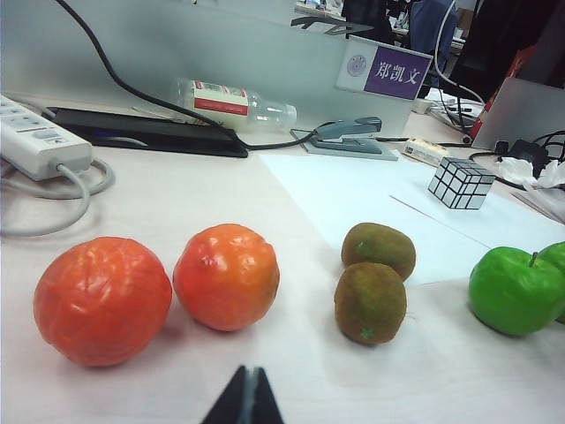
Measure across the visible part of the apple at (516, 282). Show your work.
Actual span ≈ 8.1 cm
Opposite edges: (516, 248), (516, 336)
Apparent span = 336 − 248 = 88 px
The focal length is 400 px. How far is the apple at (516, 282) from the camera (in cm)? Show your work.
Depth = focal length × actual span / apparent span = 400 × 8.1 / 88 = 36.8 cm
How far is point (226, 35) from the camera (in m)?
0.620
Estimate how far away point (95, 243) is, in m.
0.245
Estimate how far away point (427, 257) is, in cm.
46.5
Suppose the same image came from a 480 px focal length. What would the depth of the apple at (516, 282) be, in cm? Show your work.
Depth = focal length × actual span / apparent span = 480 × 8.1 / 88 = 44.2 cm
